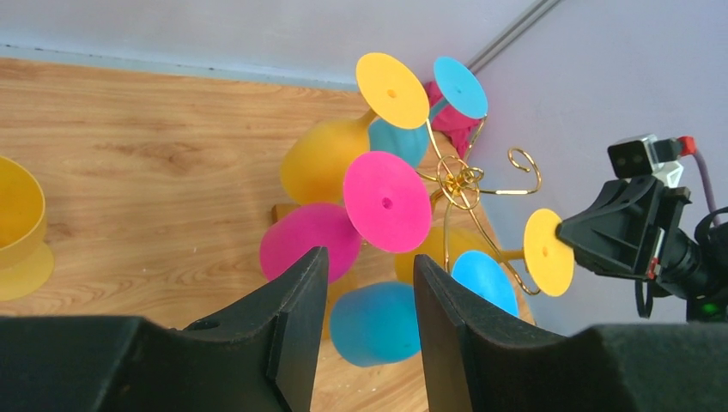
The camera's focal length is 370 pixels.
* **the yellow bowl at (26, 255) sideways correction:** Left by 28.7 cm
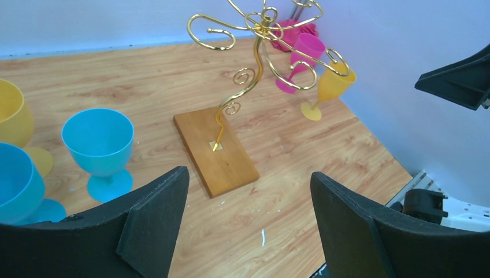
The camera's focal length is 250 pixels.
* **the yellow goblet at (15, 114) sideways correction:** Left by 29.5 cm
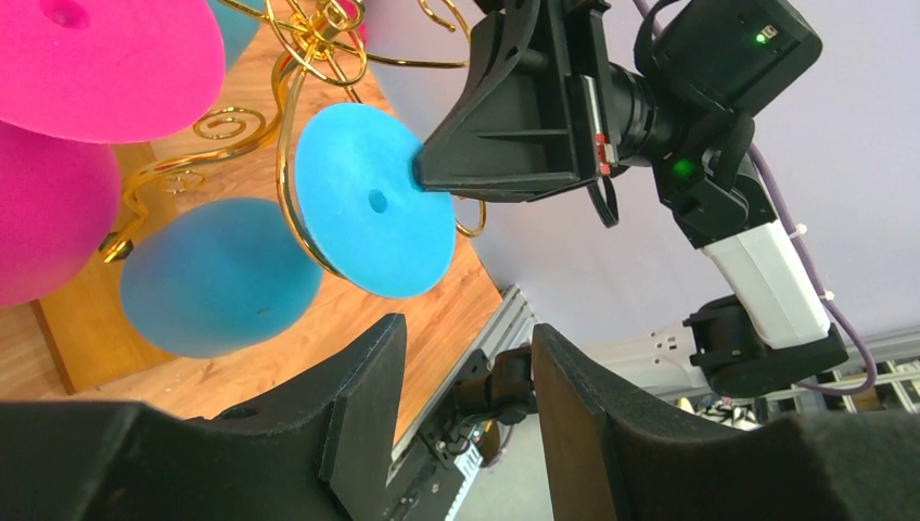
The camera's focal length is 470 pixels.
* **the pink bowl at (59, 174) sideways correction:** Left by 14.0 cm
